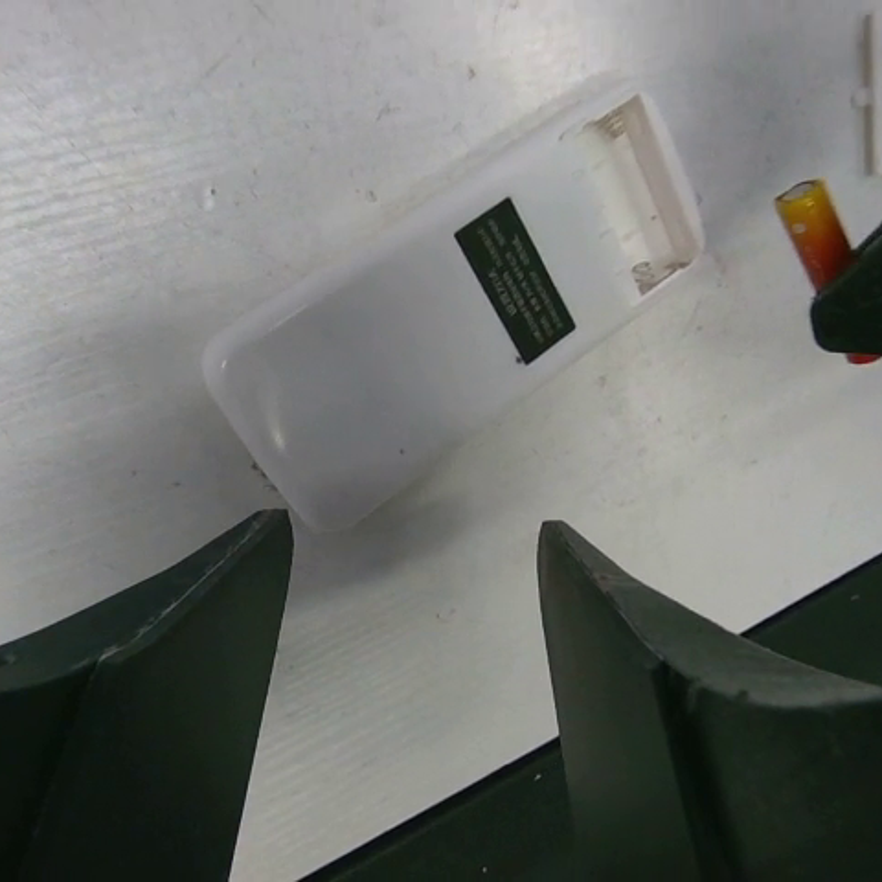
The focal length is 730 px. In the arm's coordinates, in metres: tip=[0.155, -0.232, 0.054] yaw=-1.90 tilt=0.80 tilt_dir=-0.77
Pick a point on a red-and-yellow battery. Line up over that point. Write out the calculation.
Red-and-yellow battery: at (809, 215)
Going straight down, the gripper lands at: (374, 503)
Offset right in the picture ~ 0.081 m
Offset up in the picture ~ 0.066 m
Picture right, in the arm's axes = (cos(yaw), sin(yaw)) = (cos(-1.90), sin(-1.90)) = (-0.323, -0.946)
Picture up, in the arm's axes = (-sin(yaw), cos(yaw)) = (0.946, -0.323)
Move = offset right * picture right + offset up * picture up = 0.081 * (-0.323, -0.946) + 0.066 * (0.946, -0.323) = (0.036, -0.098) m
Goal = tip + move = (0.155, -0.232) + (0.036, -0.098) = (0.191, -0.330) m
Distance to move = sqrt(0.036**2 + (-0.098)**2) = 0.104 m
Lined up to begin with (within 0.02 m)? 0.104 >= 0.02, so no
